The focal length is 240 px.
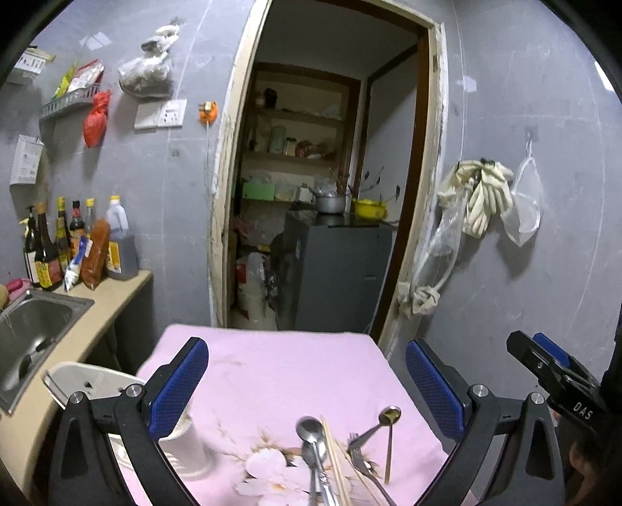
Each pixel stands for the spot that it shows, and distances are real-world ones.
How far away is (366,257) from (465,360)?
73.8 cm

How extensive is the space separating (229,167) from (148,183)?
0.860 feet

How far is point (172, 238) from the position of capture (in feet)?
2.156

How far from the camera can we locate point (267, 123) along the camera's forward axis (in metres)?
1.677

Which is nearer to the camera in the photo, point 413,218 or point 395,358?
point 413,218

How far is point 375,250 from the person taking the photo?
49.32 inches

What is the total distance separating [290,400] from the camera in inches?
13.48

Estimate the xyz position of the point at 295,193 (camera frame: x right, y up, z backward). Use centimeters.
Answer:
(-9.5, 63.6, -189.4)

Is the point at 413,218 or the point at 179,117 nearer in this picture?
the point at 179,117

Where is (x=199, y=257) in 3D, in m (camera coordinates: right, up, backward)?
(-0.338, 0.044, -0.700)

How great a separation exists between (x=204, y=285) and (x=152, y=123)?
55.3 cm

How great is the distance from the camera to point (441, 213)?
2.520 feet

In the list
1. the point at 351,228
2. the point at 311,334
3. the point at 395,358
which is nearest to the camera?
the point at 311,334

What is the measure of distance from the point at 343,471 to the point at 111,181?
0.921 m

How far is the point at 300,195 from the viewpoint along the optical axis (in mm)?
1877

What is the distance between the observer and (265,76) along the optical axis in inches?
59.21

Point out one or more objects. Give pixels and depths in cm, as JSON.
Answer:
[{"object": "pink floral cloth", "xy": [272, 366], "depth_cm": 40.3}, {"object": "white cup", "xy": [191, 448], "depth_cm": 16.8}, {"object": "gold-bowled spoon", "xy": [390, 417], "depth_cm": 32.1}]

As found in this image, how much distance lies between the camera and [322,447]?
10.48 inches
